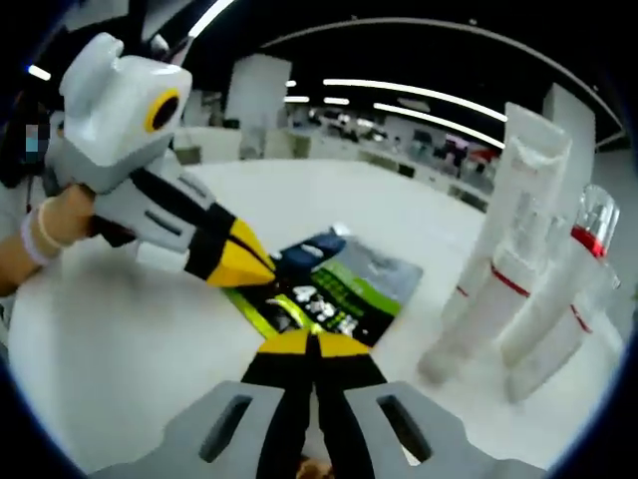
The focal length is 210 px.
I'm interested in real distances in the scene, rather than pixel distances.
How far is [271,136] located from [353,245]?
344.9 centimetres

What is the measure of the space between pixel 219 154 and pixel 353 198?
179.1cm

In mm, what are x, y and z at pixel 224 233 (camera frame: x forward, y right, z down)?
(137, -62, -4)

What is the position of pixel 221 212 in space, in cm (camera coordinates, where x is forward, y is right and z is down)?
(14.1, -6.7, -2.0)

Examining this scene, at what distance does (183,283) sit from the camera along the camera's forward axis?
0.461ft

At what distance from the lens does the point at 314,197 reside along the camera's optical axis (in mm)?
364

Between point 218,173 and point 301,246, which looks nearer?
point 301,246

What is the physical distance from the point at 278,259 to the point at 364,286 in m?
0.079

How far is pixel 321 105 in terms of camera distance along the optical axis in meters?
4.139

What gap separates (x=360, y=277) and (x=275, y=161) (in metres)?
0.535

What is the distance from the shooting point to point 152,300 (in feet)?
0.384

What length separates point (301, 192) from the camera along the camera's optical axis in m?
0.378

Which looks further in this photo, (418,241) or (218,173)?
(218,173)

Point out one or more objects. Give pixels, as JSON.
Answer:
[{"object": "tube", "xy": [503, 215]}, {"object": "bottles", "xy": [568, 289]}]

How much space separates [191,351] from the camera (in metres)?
0.097

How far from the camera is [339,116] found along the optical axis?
4.191 meters

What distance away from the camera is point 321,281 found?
170 millimetres

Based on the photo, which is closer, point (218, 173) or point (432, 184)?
point (218, 173)
